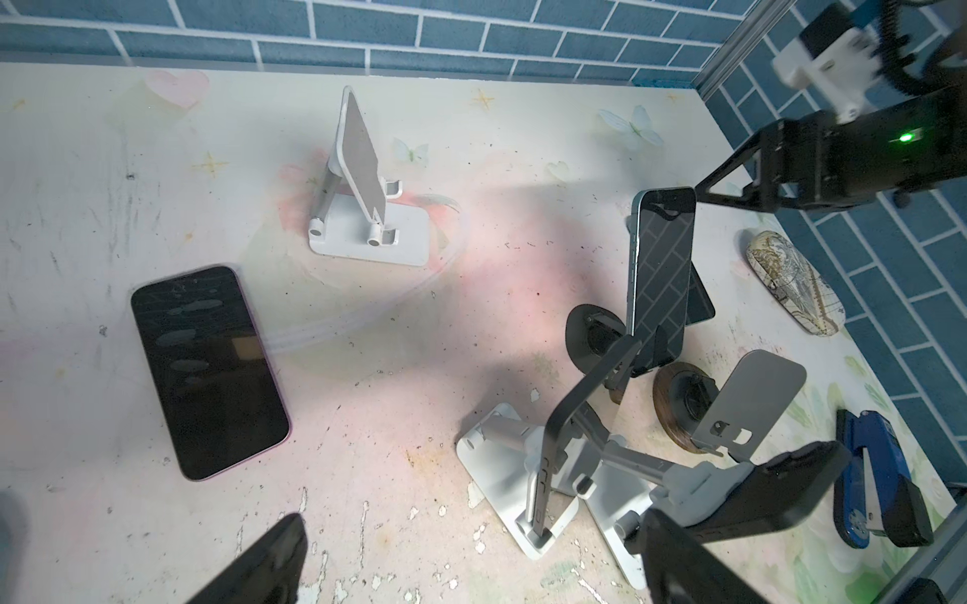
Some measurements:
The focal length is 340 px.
Q: How far is the phone at pixel (226,418) from the end effector fingertips?
A) 3.0 inches
B) 5.3 inches
C) 9.4 inches
A: C) 9.4 inches
